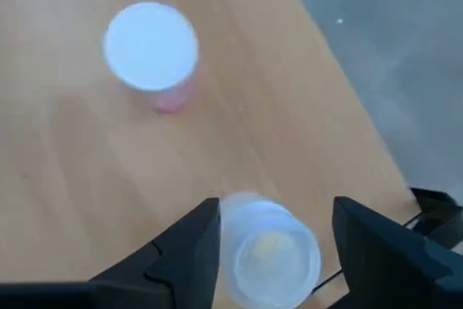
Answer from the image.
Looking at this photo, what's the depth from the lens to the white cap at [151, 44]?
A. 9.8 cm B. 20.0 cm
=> A. 9.8 cm
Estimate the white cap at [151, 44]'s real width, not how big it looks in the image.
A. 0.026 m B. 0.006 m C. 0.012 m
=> A. 0.026 m
